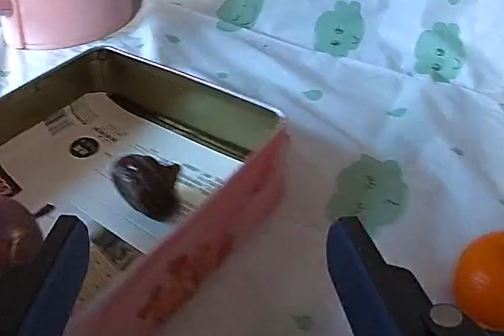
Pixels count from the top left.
Which way the dark brown fruit at (145, 182) moves to reach the orange at (500, 278), left or right in the image: right.
Looking at the image, the orange at (500, 278) is positioned relative to the dark brown fruit at (145, 182) in this vertical direction: down.
Judged by distance to the camera, the orange at (500, 278) versus the dark brown fruit at (145, 182) is closer.
